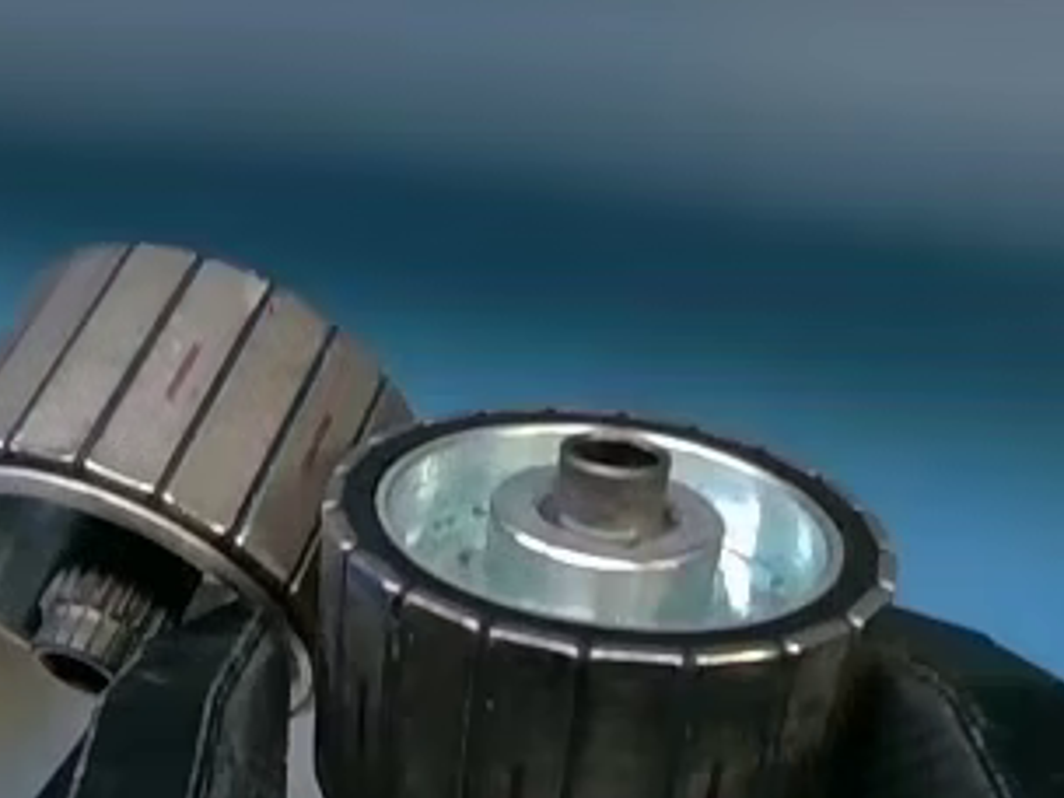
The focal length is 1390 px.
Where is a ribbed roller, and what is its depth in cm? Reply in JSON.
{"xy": [586, 666], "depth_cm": 7.7}
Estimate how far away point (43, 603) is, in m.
0.107
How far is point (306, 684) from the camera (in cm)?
10.1
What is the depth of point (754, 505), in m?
0.098
